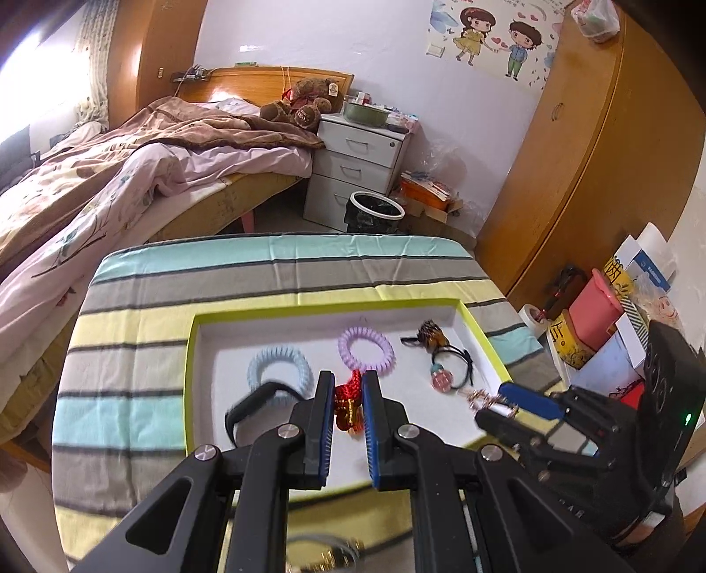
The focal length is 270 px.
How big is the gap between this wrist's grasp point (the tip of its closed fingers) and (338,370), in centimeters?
10.7

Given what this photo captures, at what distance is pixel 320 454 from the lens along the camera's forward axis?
0.242 ft

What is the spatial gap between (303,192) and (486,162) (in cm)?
109.1

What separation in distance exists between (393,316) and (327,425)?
206mm

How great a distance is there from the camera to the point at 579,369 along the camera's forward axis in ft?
2.395

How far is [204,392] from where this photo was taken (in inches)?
7.40

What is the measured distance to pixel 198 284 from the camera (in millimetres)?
266

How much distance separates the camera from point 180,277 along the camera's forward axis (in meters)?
0.266

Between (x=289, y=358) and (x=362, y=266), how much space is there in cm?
17.4

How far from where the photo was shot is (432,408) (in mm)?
228

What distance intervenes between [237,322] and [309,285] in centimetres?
10.5

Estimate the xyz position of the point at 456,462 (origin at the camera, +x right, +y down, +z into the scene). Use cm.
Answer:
(3.3, 4.7, 6.9)

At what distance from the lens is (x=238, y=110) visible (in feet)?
3.889

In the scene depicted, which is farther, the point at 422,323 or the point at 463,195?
the point at 463,195

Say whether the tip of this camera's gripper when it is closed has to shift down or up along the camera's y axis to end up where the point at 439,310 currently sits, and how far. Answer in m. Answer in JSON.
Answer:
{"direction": "up", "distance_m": 0.033}

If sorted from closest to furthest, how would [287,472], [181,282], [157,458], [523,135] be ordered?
[287,472] → [157,458] → [181,282] → [523,135]

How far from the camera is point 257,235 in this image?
13.30 inches

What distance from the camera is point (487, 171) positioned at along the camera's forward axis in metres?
1.317

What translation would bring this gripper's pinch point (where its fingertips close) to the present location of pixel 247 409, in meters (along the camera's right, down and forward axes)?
(-0.071, 0.035, 0.039)

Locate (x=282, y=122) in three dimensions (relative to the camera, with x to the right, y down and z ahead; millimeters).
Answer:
(-330, -909, 1065)

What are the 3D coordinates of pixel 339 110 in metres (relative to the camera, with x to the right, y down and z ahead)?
(-0.058, -1.040, 1.144)

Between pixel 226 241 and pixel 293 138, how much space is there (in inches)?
37.06

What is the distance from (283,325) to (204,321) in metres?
0.073

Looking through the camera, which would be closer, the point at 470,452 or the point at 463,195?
the point at 470,452

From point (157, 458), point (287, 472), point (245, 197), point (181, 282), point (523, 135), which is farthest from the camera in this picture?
point (523, 135)

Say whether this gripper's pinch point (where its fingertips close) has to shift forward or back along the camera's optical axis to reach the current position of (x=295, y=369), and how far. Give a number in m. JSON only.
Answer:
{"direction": "forward", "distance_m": 0.094}

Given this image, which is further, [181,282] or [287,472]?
[181,282]
